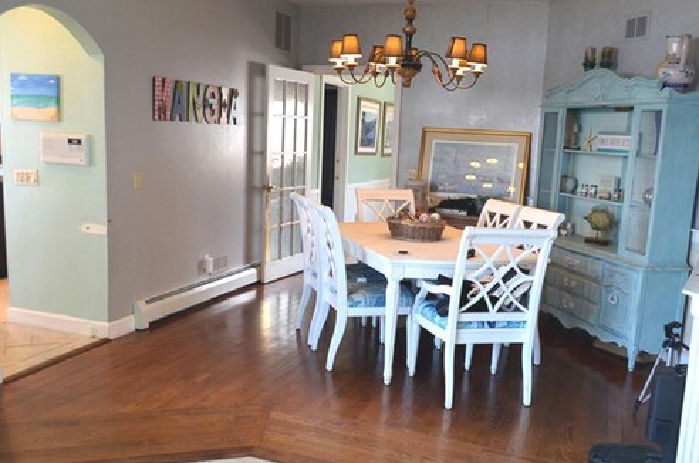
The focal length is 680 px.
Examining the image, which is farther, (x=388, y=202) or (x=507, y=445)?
(x=388, y=202)

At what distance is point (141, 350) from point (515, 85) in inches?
155

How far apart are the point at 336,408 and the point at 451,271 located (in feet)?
3.15

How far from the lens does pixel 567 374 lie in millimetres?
4167

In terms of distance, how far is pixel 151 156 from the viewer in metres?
4.77

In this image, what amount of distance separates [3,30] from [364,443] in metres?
3.44

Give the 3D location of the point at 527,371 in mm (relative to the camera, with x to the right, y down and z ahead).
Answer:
(953, 748, 3588)

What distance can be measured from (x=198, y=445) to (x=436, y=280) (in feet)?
6.32

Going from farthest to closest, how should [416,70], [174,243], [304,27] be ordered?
[304,27] > [174,243] > [416,70]

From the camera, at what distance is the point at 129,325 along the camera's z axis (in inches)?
183

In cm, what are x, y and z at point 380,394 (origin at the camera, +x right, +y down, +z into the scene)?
(17, 90, 372)

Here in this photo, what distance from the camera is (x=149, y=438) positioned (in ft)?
10.1

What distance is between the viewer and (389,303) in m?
3.80

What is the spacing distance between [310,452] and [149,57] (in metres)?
2.98

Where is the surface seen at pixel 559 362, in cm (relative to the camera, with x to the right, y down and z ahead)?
(137, 86, 439)

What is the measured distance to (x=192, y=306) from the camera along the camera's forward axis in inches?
209

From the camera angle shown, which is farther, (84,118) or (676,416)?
(84,118)

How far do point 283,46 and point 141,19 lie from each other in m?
2.09

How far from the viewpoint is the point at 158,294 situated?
4.97 meters

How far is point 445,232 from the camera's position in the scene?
484 centimetres

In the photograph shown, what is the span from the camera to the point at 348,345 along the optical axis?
178 inches

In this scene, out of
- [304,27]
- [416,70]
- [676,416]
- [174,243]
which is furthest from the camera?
[304,27]

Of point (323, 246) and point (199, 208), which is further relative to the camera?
point (199, 208)
